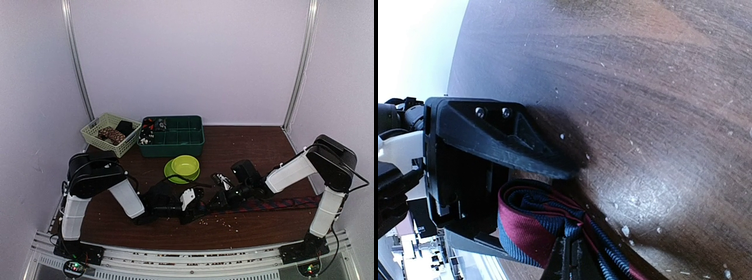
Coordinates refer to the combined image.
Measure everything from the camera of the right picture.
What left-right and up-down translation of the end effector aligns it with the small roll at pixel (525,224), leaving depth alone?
Left 0.9 inches / up 0.6 inches.

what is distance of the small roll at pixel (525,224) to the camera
Approx. 3.4 inches.

